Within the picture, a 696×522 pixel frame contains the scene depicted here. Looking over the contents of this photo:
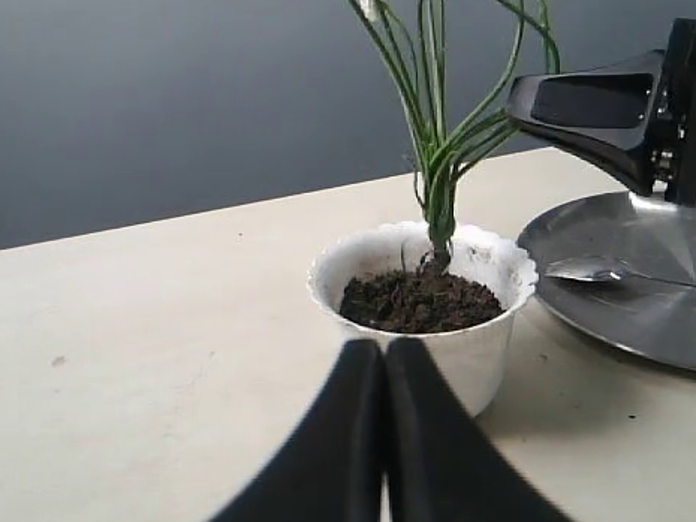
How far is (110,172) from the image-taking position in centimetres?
94.5

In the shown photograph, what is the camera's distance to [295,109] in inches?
38.05

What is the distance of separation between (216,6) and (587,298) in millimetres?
592

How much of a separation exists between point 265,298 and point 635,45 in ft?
2.591

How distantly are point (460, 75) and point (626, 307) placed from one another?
579 millimetres

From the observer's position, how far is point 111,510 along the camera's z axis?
1.313ft

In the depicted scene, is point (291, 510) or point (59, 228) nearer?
point (291, 510)

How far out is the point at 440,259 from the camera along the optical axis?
469mm

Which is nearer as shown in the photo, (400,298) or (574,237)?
(400,298)

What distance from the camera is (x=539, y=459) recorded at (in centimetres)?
40.6

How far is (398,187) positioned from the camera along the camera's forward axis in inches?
30.25

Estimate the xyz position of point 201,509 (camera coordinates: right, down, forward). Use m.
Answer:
(-0.075, 0.126, 0.396)

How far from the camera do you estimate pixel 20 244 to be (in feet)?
3.166

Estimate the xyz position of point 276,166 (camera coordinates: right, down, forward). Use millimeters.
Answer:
(-98, -128, 996)

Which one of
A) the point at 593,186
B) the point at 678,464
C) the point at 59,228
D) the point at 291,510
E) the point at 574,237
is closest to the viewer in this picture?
the point at 291,510

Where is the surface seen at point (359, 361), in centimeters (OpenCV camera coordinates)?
(0.2, 1.5, 11.4)

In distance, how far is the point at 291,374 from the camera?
487 mm

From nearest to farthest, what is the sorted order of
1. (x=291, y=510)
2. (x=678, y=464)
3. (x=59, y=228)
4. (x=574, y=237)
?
(x=291, y=510) → (x=678, y=464) → (x=574, y=237) → (x=59, y=228)

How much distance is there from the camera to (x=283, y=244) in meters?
0.659

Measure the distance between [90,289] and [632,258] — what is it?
1.417ft

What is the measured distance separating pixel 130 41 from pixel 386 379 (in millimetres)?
870

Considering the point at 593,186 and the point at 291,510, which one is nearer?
the point at 291,510

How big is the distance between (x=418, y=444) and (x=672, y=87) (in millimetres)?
274
